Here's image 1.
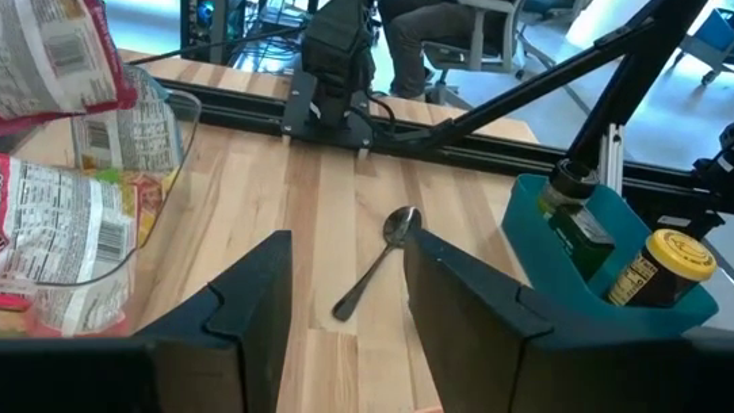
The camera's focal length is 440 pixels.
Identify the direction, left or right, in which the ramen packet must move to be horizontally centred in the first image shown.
right
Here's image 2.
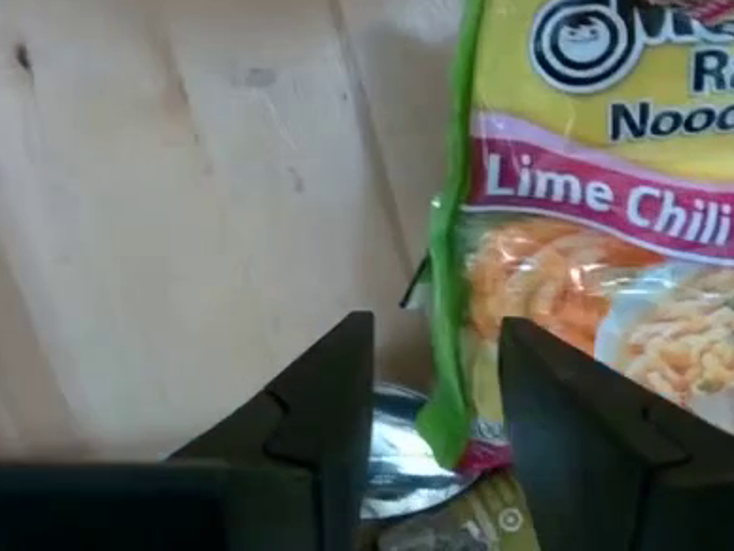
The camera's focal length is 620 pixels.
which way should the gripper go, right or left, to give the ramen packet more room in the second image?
left
